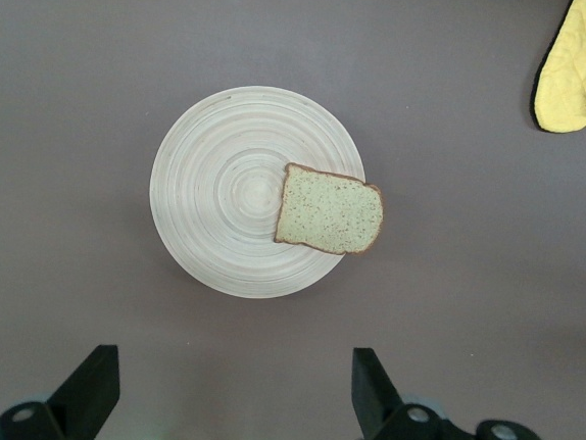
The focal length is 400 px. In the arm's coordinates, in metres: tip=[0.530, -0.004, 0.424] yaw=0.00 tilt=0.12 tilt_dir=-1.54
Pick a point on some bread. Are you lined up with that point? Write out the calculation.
Bread: at (329, 210)
Spot straight below the gripper: (254, 188)
Gap right in the picture: about 0.103 m
Gap up in the picture: about -0.026 m
Picture right, in the arm's axes = (cos(yaw), sin(yaw)) = (cos(0.00), sin(0.00)) = (1.000, 0.000)
Picture up, in the arm's axes = (-sin(yaw), cos(yaw)) = (0.000, 1.000)
Move = gap right * picture right + gap up * picture up = 0.103 * (1.000, 0.000) + (-0.026) * (0.000, 1.000) = (0.103, -0.026) m
Target = tip + move = (0.530, -0.004) + (0.103, -0.026) = (0.633, -0.030) m
Length of the move = sqrt(0.103^2 + (-0.026)^2) = 0.106 m
Lined up (within 0.02 m)? 0.106 >= 0.02, so no
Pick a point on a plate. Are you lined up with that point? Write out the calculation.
Plate: at (229, 211)
Spot straight below the gripper: (254, 188)
Gap right in the picture: about -0.038 m
Gap up in the picture: about -0.034 m
Picture right, in the arm's axes = (cos(yaw), sin(yaw)) = (cos(0.00), sin(0.00)) = (1.000, 0.000)
Picture up, in the arm's axes = (-sin(yaw), cos(yaw)) = (0.000, 1.000)
Move = gap right * picture right + gap up * picture up = -0.038 * (1.000, 0.000) + (-0.034) * (0.000, 1.000) = (-0.038, -0.034) m
Target = tip + move = (0.530, -0.004) + (-0.038, -0.034) = (0.492, -0.038) m
Length of the move = sqrt((-0.038)^2 + (-0.034)^2) = 0.051 m
Lined up (within 0.02 m)? 0.051 >= 0.02, so no
